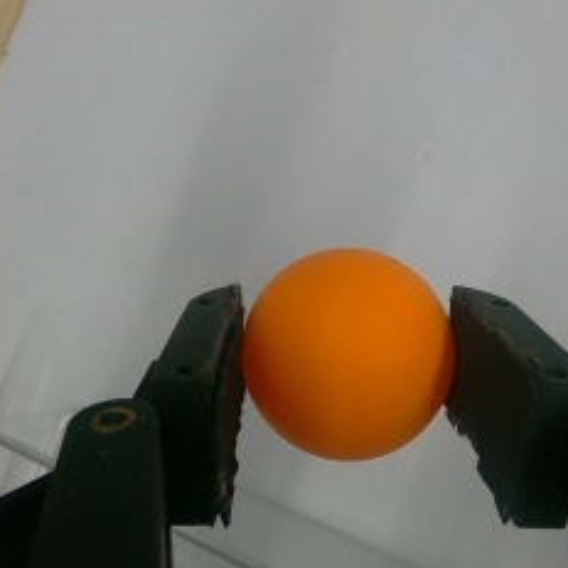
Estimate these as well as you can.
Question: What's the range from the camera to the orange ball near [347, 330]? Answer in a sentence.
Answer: From the lens, the orange ball near [347, 330] is about 7.9 cm away.

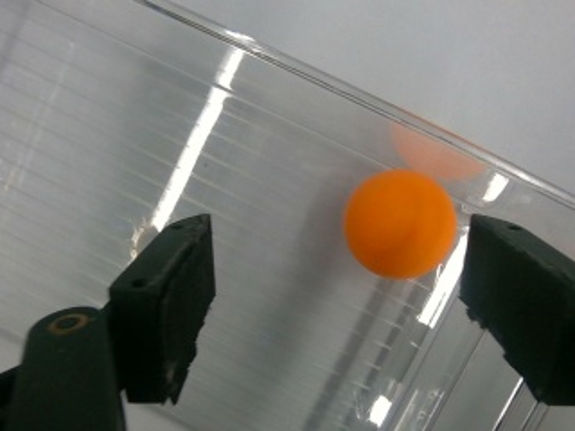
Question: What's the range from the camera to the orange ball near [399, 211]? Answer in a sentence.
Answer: From the lens, the orange ball near [399, 211] is about 13.3 cm away.

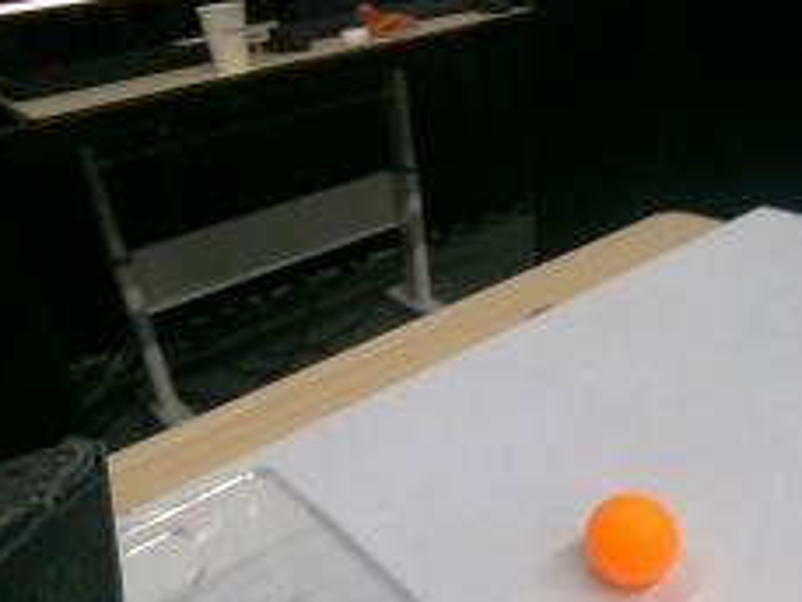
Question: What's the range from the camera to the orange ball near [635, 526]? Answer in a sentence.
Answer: From the lens, the orange ball near [635, 526] is about 32.2 cm away.

